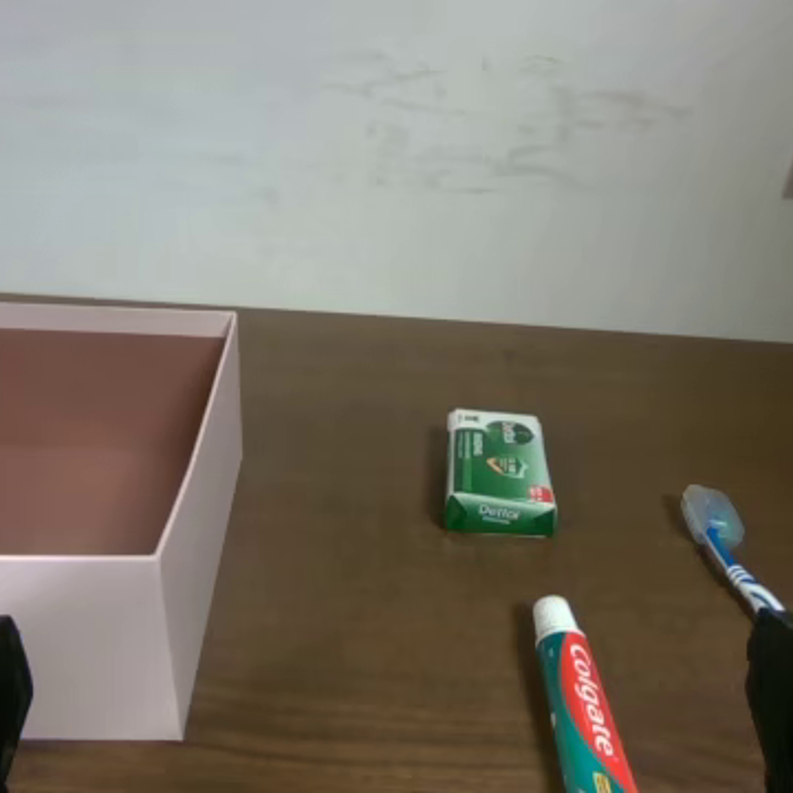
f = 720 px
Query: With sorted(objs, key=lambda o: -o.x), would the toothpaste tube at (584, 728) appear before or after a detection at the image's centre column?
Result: before
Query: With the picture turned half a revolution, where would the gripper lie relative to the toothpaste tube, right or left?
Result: right
